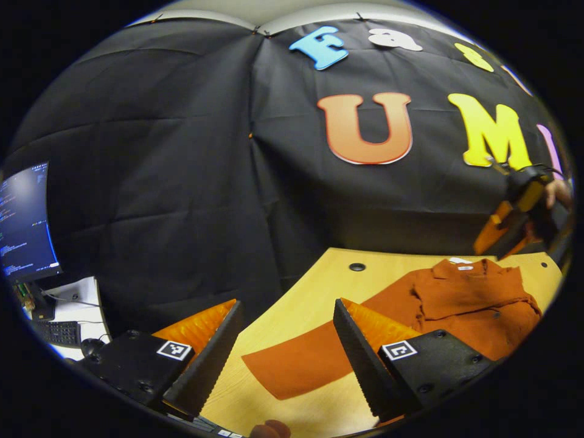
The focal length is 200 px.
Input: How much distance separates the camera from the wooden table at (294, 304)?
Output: 40.3 cm
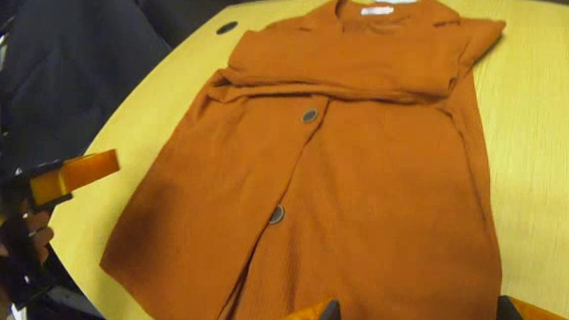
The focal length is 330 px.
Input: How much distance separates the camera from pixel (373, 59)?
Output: 38.8 cm
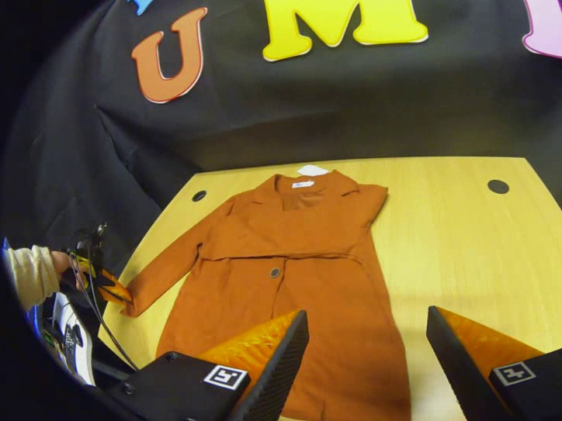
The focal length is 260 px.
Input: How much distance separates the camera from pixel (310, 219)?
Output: 51.9 cm
